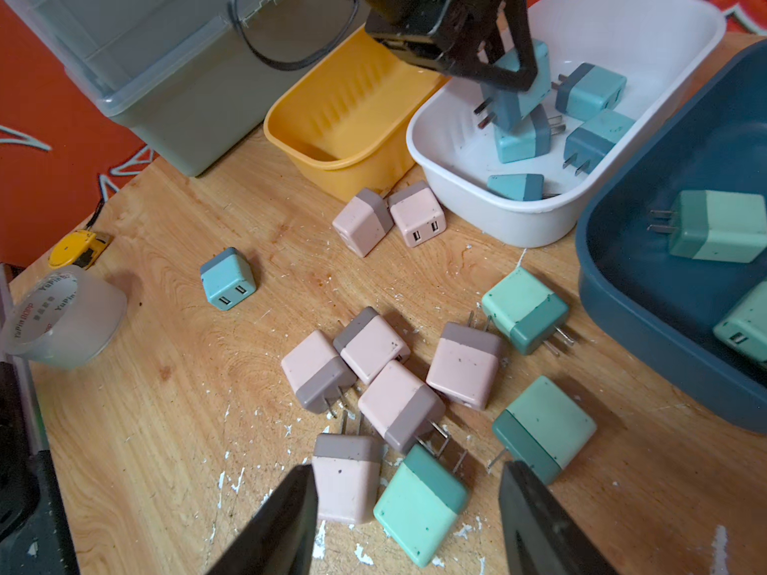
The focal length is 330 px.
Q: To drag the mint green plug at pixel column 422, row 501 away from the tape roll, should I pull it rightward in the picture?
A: yes
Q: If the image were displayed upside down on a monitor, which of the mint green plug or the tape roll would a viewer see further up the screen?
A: the mint green plug
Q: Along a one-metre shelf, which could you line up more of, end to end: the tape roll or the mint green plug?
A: the mint green plug
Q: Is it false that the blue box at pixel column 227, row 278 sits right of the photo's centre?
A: yes
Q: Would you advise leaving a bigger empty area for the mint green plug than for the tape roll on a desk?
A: no
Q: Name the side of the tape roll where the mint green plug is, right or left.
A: right
